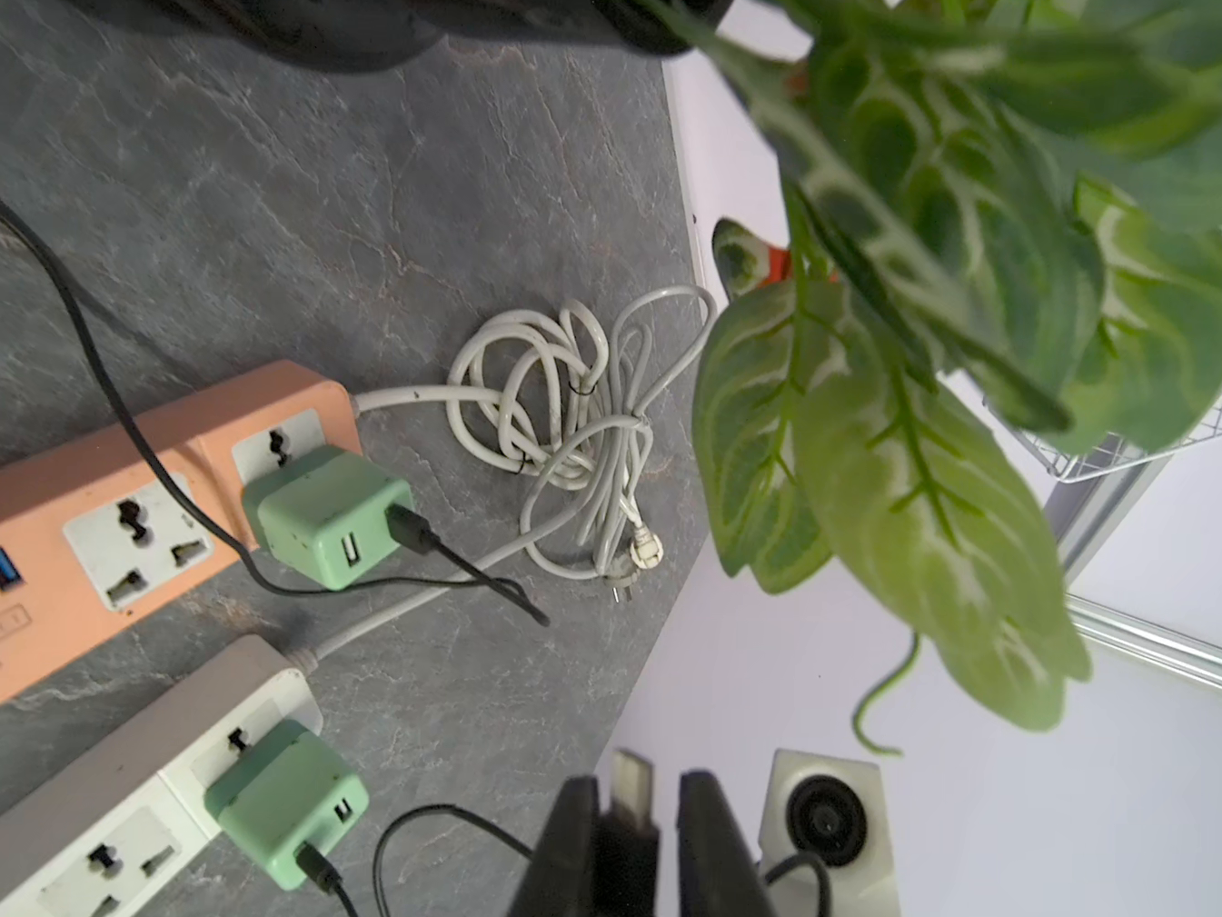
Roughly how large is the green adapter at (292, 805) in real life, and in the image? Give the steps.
True size ≈ 5.2 cm
Edge pixels: (241, 753), (333, 846)
Apparent size = √((333 - 241)² + (846 - 753)²) = 131 px
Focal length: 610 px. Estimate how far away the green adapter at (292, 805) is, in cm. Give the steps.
Distance = focal length · true size / apparent size = 610 · 5.2 / 131 = 24.2 cm
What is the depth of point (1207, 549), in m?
0.574
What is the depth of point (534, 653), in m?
0.501
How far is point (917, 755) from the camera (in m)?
0.705
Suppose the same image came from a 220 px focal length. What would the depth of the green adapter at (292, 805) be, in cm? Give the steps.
Distance = focal length · true size / apparent size = 220 · 5.2 / 131 = 8.7 cm
